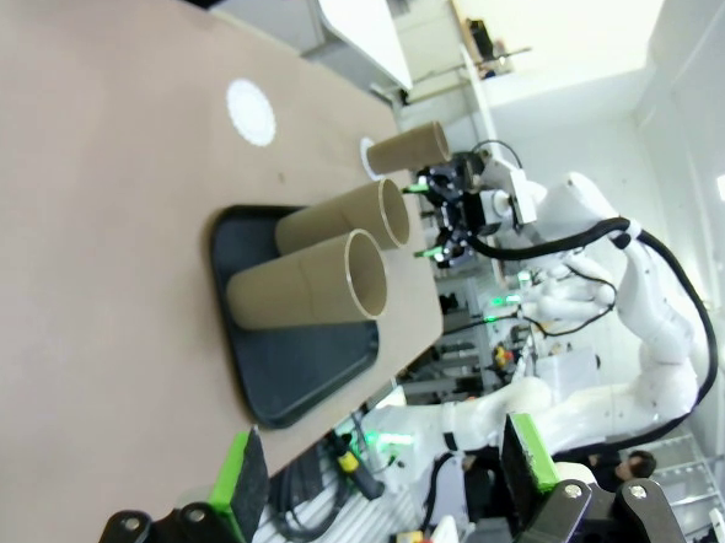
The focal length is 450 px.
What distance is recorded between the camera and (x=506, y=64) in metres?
4.12

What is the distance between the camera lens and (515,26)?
4.24 meters

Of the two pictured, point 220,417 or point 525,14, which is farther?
point 525,14

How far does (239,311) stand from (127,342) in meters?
0.13

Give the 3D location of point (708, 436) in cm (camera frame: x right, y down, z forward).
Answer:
(326.1, 154.1, 308.0)

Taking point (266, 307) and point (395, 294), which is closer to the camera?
point (266, 307)

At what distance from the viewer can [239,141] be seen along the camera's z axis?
1.764 ft

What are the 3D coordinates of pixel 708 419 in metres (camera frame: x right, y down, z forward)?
(3.257, 1.379, 3.124)

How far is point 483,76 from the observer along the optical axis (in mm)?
3950

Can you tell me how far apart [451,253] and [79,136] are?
497mm

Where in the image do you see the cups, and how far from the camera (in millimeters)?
(309, 294), 405 millimeters

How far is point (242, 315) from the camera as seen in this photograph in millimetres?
457

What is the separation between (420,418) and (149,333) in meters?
0.73

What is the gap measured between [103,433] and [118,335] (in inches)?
3.31

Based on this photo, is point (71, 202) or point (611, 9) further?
point (611, 9)

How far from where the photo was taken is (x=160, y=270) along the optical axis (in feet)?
1.30

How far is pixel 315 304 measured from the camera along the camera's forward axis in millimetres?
407

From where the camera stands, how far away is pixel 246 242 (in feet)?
1.69
